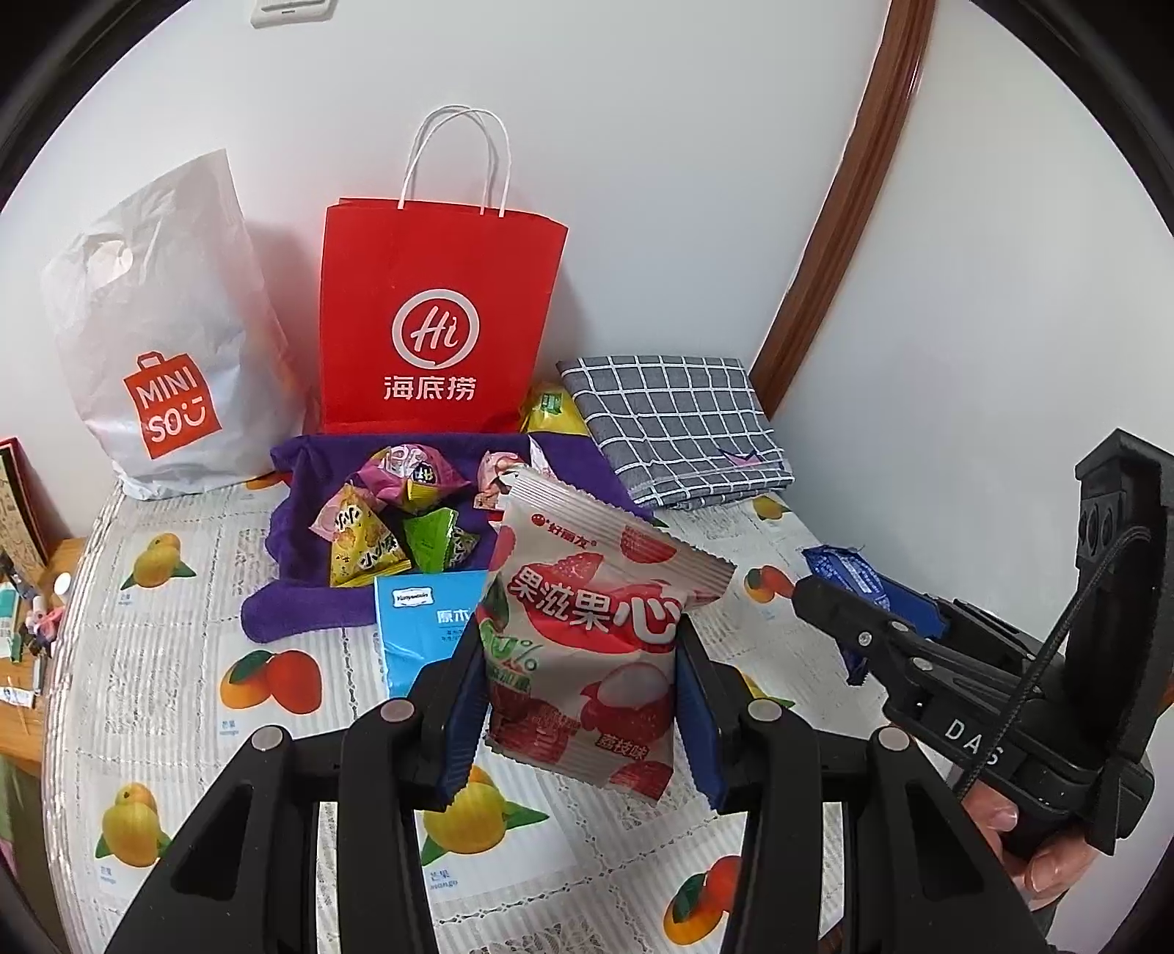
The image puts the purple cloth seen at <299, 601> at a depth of 273 mm.
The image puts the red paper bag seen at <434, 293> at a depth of 362 mm.
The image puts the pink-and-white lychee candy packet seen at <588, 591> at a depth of 106 mm.
